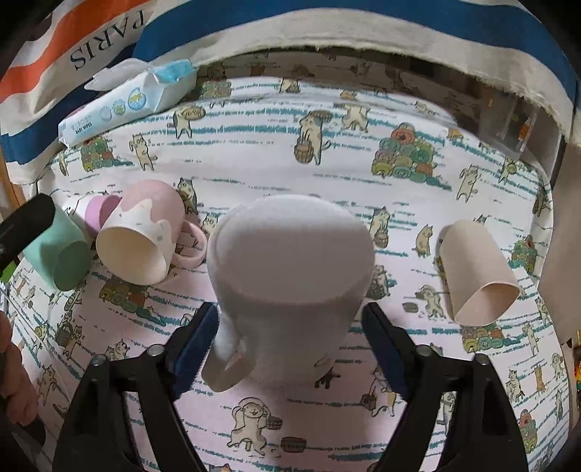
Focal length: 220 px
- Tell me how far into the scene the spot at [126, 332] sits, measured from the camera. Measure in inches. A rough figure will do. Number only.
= 6
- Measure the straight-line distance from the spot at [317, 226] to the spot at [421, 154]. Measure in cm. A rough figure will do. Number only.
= 18
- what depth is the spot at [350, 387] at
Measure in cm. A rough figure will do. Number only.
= 14
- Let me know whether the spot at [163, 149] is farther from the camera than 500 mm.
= no
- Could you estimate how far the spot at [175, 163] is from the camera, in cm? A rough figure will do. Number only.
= 22
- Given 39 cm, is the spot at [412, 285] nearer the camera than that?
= yes
